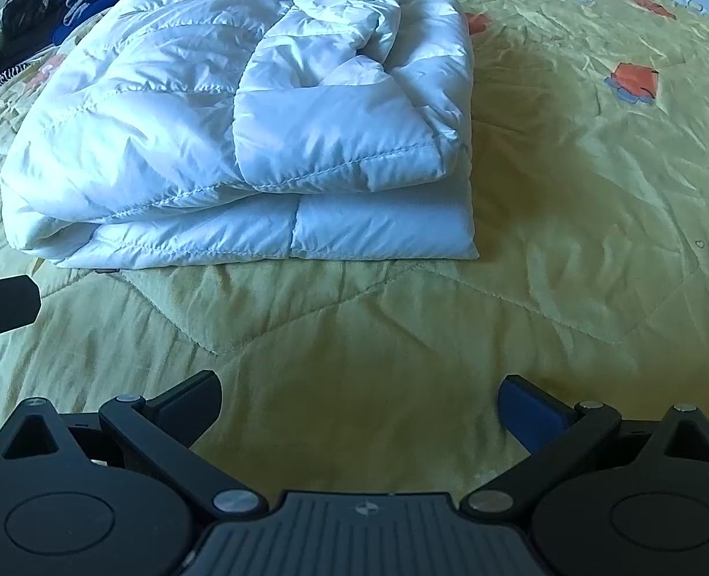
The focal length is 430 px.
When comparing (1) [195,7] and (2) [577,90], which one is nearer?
(1) [195,7]

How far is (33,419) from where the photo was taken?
6.9 cm

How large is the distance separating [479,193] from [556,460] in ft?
0.569

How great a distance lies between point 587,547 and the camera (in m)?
0.043

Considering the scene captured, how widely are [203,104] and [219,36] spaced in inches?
2.35

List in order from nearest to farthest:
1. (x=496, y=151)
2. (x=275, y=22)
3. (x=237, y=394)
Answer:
(x=237, y=394) < (x=275, y=22) < (x=496, y=151)

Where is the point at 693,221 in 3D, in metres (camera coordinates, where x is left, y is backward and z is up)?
(-0.190, -0.185, 0.036)

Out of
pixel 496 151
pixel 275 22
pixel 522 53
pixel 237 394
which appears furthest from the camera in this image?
pixel 522 53

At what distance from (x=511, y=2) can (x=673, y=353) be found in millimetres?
456

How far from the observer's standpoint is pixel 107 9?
0.524 m

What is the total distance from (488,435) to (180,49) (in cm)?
21.1

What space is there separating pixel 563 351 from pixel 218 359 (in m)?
0.143

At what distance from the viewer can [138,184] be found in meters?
0.153

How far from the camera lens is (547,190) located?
214mm

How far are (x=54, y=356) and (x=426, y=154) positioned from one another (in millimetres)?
201

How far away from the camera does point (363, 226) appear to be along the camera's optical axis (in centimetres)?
18.2

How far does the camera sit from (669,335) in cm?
15.5

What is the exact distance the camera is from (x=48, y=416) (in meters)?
0.070

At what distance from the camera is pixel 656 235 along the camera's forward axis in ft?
0.615

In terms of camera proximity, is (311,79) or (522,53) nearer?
(311,79)

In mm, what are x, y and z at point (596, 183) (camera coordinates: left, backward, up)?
(-138, -215, 59)

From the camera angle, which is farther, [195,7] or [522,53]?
[522,53]

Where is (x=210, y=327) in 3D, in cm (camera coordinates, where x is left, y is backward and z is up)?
(6.4, -18.5, -1.8)
